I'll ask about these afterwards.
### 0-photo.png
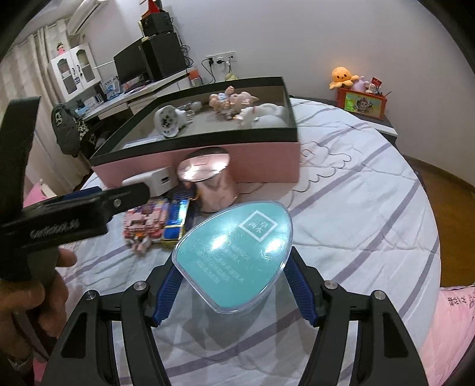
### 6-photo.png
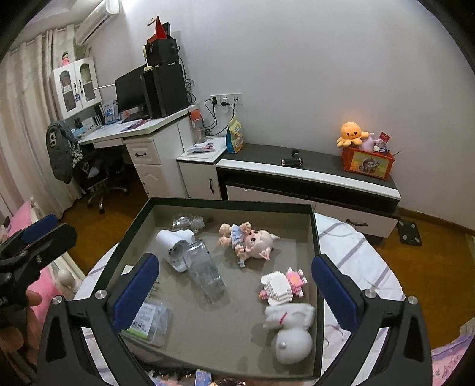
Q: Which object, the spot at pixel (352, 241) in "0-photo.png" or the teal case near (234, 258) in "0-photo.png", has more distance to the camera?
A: The spot at pixel (352, 241) in "0-photo.png"
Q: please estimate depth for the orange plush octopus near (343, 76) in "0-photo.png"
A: 28.8 in
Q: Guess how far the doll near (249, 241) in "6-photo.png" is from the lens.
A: 9.4 in
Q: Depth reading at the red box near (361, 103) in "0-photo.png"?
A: 30.4 in
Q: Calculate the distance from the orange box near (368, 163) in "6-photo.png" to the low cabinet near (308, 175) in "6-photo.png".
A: 15.6 in
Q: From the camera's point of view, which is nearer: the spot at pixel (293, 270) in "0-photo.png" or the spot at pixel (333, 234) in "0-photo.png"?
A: The spot at pixel (293, 270) in "0-photo.png"
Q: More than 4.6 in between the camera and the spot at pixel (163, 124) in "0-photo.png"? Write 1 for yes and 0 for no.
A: 1
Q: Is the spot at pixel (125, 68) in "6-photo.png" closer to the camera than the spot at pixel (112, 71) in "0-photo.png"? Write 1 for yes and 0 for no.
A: 1
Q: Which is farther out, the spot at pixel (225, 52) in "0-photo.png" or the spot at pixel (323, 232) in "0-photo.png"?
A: The spot at pixel (225, 52) in "0-photo.png"
